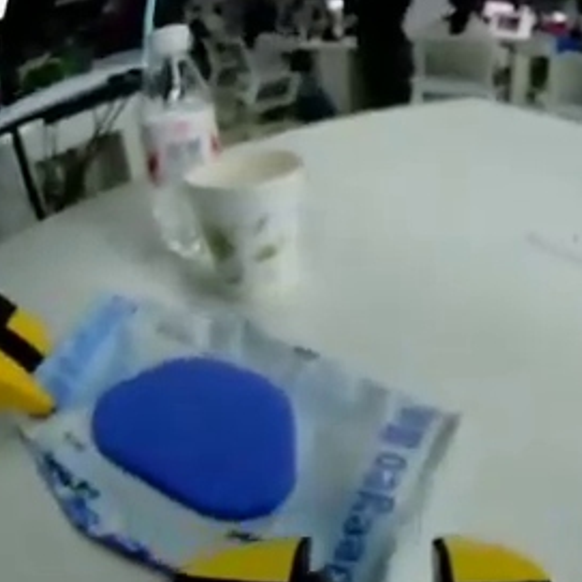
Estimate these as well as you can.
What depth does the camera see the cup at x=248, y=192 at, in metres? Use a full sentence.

From the viewpoint of this photo, the cup at x=248, y=192 is 0.230 metres away.

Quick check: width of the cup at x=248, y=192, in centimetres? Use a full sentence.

The breadth of the cup at x=248, y=192 is about 5.8 centimetres.

